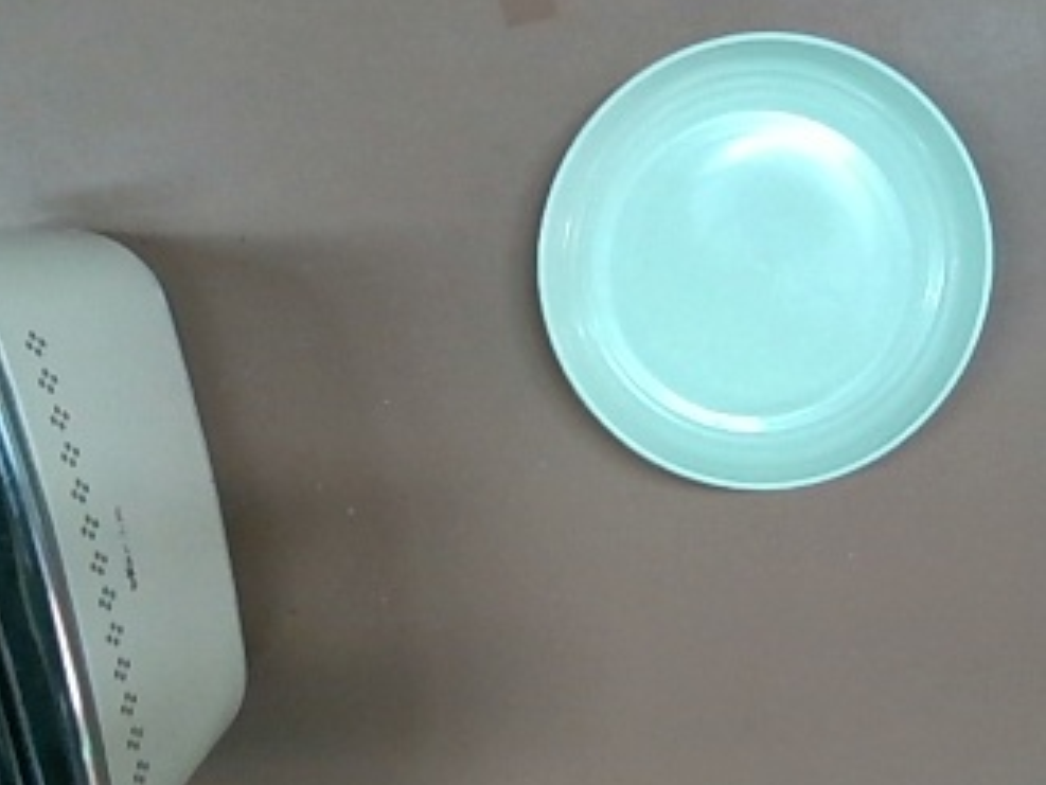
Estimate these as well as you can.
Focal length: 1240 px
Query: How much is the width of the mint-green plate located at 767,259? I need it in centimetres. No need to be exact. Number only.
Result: 20
